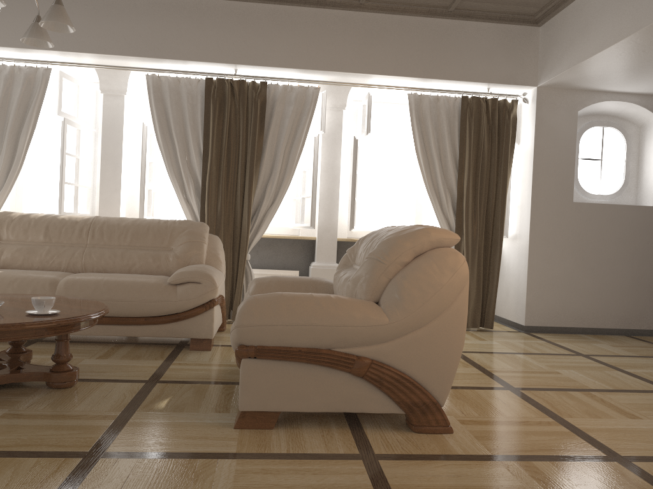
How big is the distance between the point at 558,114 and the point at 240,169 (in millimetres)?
3001

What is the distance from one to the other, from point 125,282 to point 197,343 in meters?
0.64

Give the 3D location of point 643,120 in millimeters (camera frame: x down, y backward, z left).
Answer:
(-1214, -5537, -3100)

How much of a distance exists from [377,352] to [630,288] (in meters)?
4.03

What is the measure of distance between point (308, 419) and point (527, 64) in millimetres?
4155

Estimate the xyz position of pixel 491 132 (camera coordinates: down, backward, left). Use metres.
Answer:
(-1.06, -5.38, -1.57)

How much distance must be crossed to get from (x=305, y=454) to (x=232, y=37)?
396 centimetres

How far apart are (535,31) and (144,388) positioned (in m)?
4.61

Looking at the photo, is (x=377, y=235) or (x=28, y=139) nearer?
(x=377, y=235)

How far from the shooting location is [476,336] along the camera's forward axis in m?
4.95

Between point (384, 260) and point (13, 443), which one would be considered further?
point (384, 260)

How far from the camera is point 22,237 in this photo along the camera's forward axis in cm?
429

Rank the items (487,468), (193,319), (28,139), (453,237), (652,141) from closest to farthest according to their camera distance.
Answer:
(487,468) → (453,237) → (193,319) → (28,139) → (652,141)

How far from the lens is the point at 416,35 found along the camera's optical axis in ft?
16.9

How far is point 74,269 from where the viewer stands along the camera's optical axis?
13.9ft

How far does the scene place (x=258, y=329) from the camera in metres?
2.33

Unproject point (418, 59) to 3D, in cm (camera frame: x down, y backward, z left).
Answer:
(-169, -516, -84)

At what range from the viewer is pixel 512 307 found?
18.4 ft

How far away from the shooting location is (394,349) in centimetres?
241

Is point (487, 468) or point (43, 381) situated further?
point (43, 381)

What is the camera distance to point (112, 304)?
375 centimetres

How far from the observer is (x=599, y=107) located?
5.45 m

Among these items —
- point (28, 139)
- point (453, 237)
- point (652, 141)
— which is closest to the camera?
point (453, 237)
